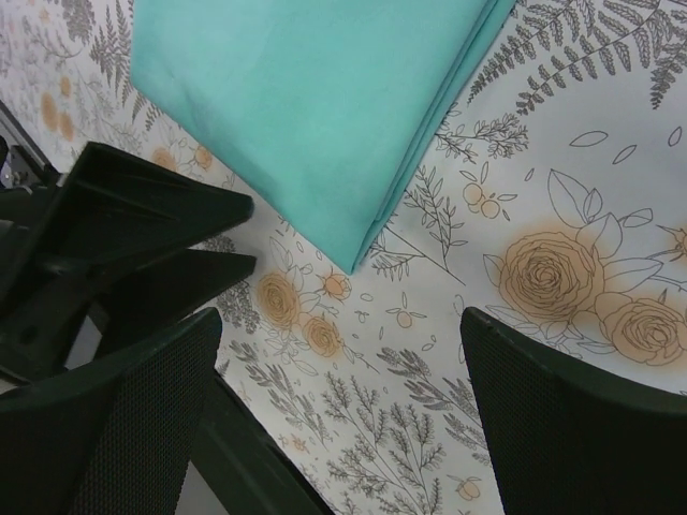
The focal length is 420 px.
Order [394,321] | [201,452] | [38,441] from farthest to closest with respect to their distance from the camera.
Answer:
[201,452], [394,321], [38,441]

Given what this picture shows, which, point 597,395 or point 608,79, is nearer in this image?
point 597,395

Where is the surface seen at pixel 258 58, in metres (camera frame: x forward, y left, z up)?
(0.225, 0.046, 0.109)

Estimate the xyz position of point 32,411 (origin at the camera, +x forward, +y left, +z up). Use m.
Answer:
(0.060, 0.045, -0.022)

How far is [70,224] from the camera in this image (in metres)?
0.19

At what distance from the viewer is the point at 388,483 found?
0.867 feet

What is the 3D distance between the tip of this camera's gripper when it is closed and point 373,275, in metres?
0.09

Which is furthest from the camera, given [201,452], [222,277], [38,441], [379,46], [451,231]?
[201,452]

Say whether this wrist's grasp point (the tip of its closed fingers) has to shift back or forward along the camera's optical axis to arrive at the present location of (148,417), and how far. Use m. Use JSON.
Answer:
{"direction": "back", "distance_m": 0.055}

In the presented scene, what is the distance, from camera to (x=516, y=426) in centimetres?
10.1

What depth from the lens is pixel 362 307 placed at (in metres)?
0.24

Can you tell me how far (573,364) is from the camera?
3.66 inches

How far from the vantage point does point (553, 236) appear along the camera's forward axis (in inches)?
6.85

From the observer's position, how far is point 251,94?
234 millimetres

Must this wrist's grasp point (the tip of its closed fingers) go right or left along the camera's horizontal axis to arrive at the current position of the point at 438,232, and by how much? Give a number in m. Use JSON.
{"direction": "right", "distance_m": 0.047}

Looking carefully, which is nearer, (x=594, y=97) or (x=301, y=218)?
(x=594, y=97)

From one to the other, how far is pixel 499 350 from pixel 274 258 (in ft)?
0.63

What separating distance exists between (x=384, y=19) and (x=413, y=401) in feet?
0.63

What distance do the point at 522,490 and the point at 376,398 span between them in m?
0.16

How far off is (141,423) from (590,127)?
0.17m

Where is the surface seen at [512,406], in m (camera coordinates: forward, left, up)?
(0.104, -0.042, -0.036)

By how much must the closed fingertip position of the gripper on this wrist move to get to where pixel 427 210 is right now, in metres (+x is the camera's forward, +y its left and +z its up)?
(0.056, -0.042, 0.044)

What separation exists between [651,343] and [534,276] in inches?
1.94

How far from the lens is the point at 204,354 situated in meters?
0.13

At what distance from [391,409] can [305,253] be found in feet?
0.35

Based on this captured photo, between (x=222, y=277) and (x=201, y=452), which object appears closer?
(x=222, y=277)

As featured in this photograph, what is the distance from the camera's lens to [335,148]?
0.679 feet
